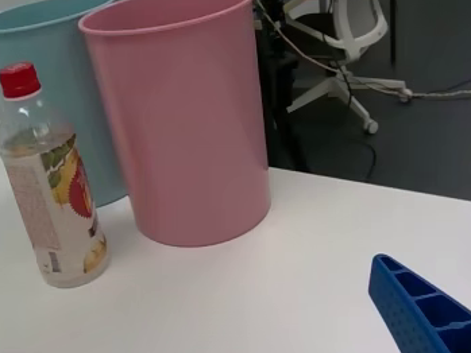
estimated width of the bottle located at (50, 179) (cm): 6.4
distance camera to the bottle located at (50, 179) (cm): 45.0
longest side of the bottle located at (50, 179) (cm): 21.1
